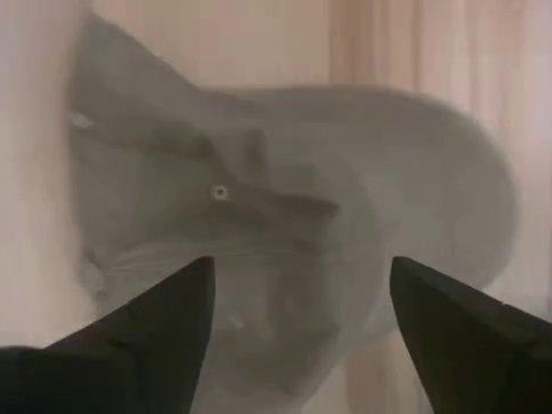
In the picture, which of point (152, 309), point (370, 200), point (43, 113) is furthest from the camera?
point (370, 200)

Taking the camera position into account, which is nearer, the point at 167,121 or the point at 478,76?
the point at 167,121

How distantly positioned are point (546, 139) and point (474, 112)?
0.06m

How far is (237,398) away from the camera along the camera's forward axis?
0.700ft

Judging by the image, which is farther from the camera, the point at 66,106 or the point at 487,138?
the point at 487,138

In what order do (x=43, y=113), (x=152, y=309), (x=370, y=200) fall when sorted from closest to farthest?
1. (x=152, y=309)
2. (x=43, y=113)
3. (x=370, y=200)

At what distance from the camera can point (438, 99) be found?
21.4 centimetres

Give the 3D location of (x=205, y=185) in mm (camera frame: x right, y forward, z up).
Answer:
(-37, 194, 11)

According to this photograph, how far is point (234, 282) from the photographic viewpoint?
0.20 meters

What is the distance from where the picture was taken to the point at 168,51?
7.18 inches

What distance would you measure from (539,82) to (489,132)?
45 millimetres

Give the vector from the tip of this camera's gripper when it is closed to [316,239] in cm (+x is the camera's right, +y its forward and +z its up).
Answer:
(1.4, 10.0, 0.1)

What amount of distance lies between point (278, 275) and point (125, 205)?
89mm

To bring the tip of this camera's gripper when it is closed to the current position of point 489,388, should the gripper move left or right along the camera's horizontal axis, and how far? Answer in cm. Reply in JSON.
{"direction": "right", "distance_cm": 3.0}

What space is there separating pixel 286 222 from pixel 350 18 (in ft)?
0.37

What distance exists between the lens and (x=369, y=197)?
0.699ft

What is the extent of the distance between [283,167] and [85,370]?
16.4cm

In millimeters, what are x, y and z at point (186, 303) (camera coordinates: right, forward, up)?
(-19, 79, -20)

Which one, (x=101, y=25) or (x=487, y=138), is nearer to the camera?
(x=101, y=25)

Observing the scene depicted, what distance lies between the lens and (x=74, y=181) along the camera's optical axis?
0.596 feet

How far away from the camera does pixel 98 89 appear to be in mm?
178

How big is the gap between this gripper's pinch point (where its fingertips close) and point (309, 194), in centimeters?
10.0

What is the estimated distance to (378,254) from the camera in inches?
8.61

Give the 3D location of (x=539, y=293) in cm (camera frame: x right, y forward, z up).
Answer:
(17.5, 24.7, -5.8)

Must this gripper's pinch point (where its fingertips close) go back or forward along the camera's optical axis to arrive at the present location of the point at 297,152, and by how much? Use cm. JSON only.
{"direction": "forward", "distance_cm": 9.2}

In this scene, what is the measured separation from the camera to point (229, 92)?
0.626ft

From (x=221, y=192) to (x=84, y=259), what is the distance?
0.08 metres
